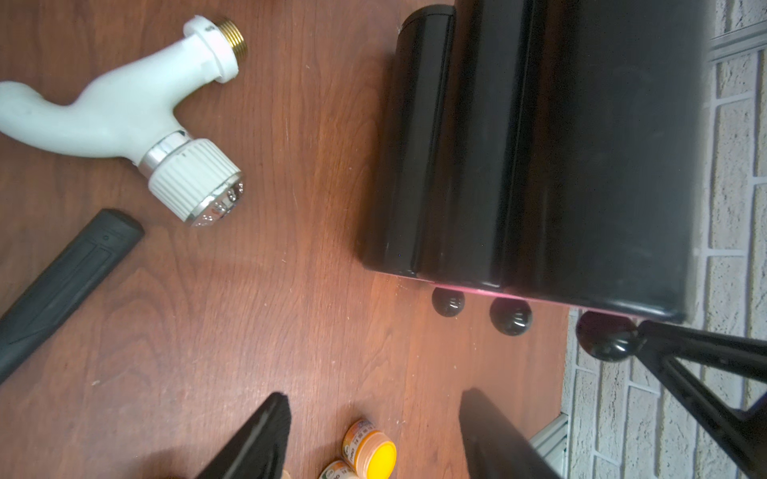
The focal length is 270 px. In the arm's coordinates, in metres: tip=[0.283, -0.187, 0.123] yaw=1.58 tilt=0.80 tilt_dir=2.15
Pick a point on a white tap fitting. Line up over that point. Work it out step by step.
White tap fitting: pixel (124, 120)
Spot straight below the gripper: (267, 316)
Gap right in the image ≈ -0.064 m
Gap up in the image ≈ 0.101 m
Image right, in the arm's axes = (cos(yaw), sin(yaw)) = (cos(1.58), sin(1.58)) = (-0.009, 1.000)
Image up, in the arm's axes = (-sin(yaw), cos(yaw)) = (-1.000, -0.009)
Move = gap right × image right + gap up × image up = -0.064 × (-0.009, 1.000) + 0.101 × (-1.000, -0.009) = (-0.100, -0.065) m
Goal = tip + move = (0.283, -0.187) + (-0.100, -0.065) = (0.183, -0.252) m
Distance to move = √((-0.100)² + (-0.065)²) = 0.119 m
Lined up before moving (within 0.02 m)? 0.119 ≥ 0.02, so no
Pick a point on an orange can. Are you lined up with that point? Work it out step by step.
Orange can: pixel (370, 450)
Spot straight below the gripper: (267, 316)
Gap right in the image ≈ 0.065 m
Gap up in the image ≈ -0.107 m
Image right, in the arm's axes = (cos(yaw), sin(yaw)) = (cos(1.58), sin(1.58)) = (-0.009, 1.000)
Image up, in the arm's axes = (-sin(yaw), cos(yaw)) = (-1.000, -0.009)
Move = gap right × image right + gap up × image up = 0.065 × (-0.009, 1.000) + (-0.107) × (-1.000, -0.009) = (0.106, 0.066) m
Goal = tip + move = (0.283, -0.187) + (0.106, 0.066) = (0.389, -0.121) m
Distance to move = √(0.106² + 0.066²) = 0.125 m
Lined up (within 0.02 m)? 0.125 ≥ 0.02, so no
